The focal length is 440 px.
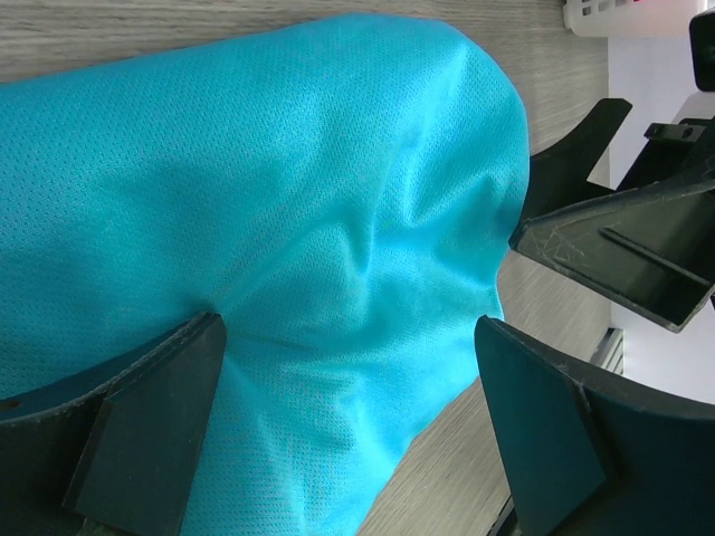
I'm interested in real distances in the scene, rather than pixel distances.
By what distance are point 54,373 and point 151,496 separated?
43mm

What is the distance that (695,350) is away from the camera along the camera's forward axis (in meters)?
0.622

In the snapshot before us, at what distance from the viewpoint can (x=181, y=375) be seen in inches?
4.40

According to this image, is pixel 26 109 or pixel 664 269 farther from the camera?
pixel 664 269

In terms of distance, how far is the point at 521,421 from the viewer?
0.108 metres

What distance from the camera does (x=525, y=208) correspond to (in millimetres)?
275

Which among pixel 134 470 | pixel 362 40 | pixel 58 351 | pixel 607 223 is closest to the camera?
pixel 134 470

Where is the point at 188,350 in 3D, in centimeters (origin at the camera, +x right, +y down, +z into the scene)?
(-4.5, 2.1, 11.6)

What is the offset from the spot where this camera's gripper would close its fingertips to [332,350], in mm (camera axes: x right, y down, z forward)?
(-7, 13, 21)

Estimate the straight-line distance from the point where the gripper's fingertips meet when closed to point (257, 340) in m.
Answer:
0.034

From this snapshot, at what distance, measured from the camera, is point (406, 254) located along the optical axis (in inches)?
7.60

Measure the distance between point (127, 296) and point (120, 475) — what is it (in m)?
0.054

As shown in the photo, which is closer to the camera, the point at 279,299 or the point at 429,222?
the point at 279,299

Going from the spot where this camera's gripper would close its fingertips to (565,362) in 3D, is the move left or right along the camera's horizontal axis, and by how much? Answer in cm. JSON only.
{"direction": "right", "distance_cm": 5.0}

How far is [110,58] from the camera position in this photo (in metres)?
0.128

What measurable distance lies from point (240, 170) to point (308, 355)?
72mm

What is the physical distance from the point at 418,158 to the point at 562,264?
0.076 metres

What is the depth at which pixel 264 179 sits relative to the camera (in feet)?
0.446

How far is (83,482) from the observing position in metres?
0.072

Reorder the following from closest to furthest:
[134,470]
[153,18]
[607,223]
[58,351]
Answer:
1. [134,470]
2. [58,351]
3. [153,18]
4. [607,223]

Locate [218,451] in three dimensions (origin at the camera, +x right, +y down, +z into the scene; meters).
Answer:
(-0.043, 0.056, 0.134)

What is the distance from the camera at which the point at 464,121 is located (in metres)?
0.182

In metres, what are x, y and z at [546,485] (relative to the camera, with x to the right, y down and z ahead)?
(0.041, 0.047, 0.095)

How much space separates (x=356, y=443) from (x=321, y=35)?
150 mm

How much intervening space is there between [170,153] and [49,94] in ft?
0.098

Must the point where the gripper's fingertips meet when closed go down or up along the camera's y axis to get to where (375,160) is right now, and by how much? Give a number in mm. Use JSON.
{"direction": "up", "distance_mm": 58}
